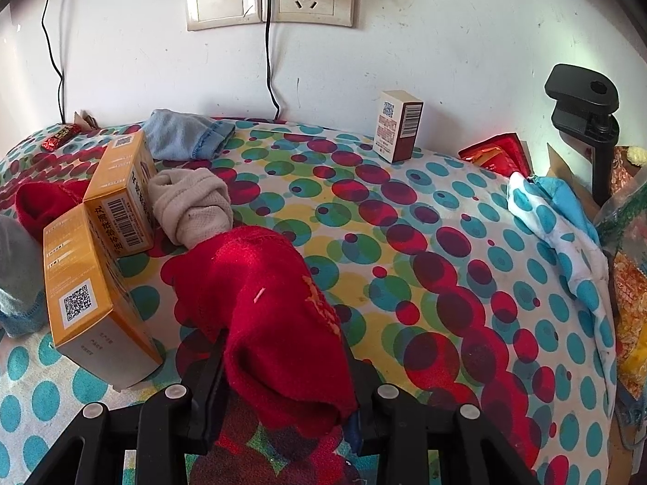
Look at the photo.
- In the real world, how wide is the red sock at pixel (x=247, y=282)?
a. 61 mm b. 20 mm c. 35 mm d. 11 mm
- c.
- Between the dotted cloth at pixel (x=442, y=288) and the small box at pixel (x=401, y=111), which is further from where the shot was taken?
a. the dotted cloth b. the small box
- b.
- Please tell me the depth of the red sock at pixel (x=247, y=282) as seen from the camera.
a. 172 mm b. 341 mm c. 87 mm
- c.
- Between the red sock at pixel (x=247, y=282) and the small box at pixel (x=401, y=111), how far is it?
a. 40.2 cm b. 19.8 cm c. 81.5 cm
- b.
